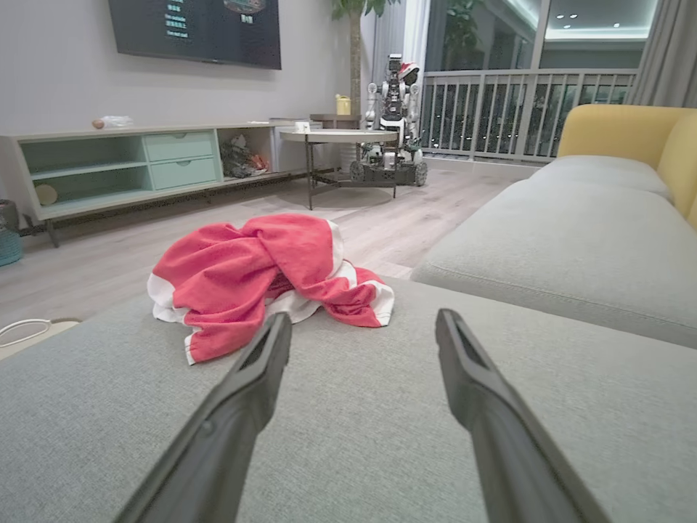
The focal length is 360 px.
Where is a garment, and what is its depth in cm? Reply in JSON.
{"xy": [255, 271], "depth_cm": 39.0}
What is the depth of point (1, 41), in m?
1.529
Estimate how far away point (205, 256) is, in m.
0.391
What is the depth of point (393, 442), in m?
0.252
